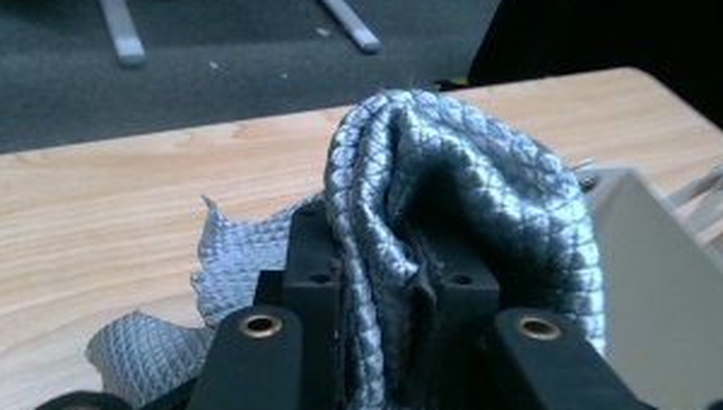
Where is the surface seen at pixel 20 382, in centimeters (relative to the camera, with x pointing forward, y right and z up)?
(21.0, -14.7, -7.6)

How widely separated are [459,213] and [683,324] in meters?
0.109

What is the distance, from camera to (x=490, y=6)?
2174mm

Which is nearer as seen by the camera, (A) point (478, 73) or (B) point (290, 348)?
(B) point (290, 348)

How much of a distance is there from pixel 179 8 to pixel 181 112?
49.9 centimetres

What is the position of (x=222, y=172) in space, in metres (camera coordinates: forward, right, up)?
(0.324, -0.088, 0.020)

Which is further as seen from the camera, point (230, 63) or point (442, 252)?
point (230, 63)

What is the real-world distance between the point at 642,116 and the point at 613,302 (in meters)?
0.407

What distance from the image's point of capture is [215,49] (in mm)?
1476

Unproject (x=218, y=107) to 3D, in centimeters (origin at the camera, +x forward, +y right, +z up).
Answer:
(131.4, -36.8, 24.9)

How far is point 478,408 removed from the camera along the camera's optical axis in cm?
7.7

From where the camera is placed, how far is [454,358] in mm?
79

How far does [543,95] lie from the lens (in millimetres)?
499

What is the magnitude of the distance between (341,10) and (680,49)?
101.9 centimetres

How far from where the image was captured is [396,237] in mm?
96

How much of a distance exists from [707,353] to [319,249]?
0.437 ft

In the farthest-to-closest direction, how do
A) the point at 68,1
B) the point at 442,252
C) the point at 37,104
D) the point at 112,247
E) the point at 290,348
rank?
the point at 68,1 → the point at 37,104 → the point at 112,247 → the point at 442,252 → the point at 290,348

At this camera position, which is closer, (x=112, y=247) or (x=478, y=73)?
(x=112, y=247)

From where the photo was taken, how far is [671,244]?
6.49 inches

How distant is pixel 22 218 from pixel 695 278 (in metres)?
0.295

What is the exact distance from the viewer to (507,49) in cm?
141.3

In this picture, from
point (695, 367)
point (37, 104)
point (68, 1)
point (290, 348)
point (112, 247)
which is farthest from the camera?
point (68, 1)

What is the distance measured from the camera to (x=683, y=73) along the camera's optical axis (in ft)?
3.625
